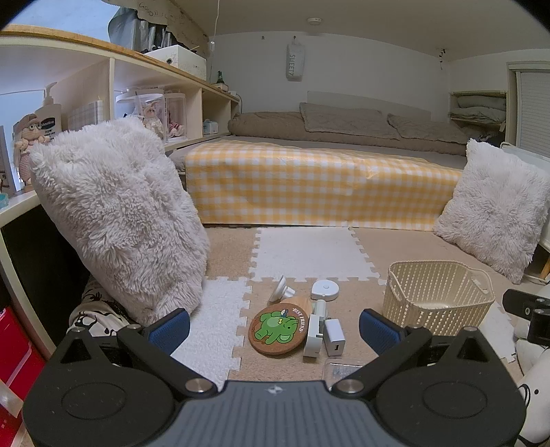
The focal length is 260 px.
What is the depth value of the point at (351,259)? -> Approx. 24.8in
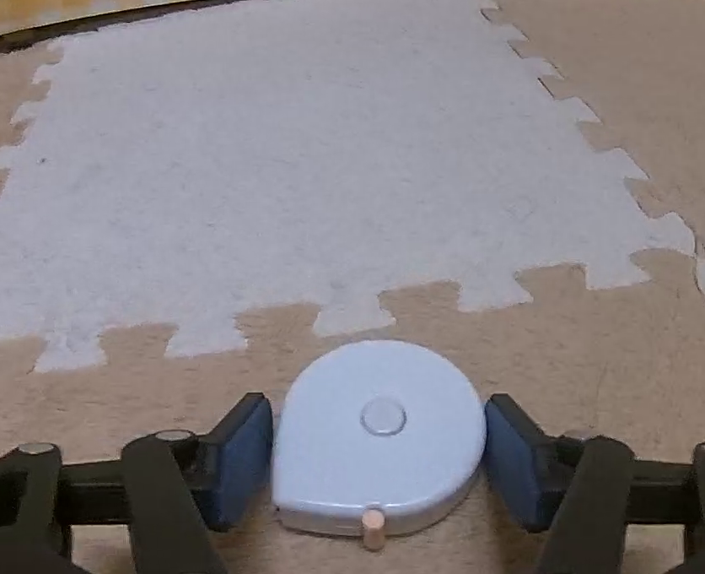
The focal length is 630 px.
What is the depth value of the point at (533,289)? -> Approx. 8.3in
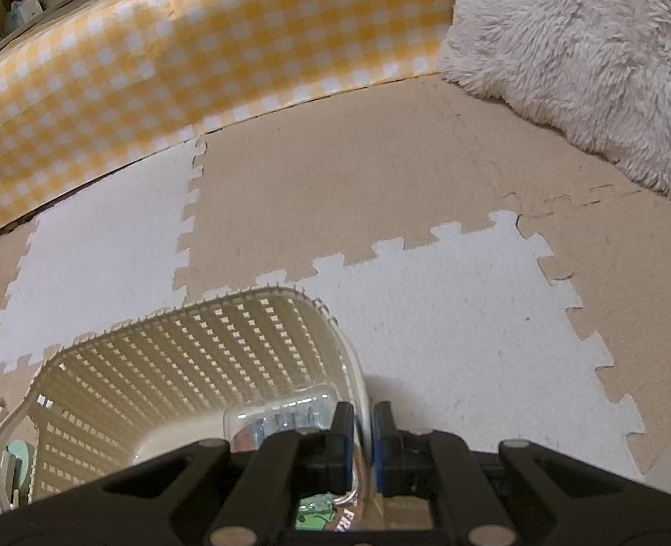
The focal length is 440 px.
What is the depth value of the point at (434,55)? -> Approx. 20.1in
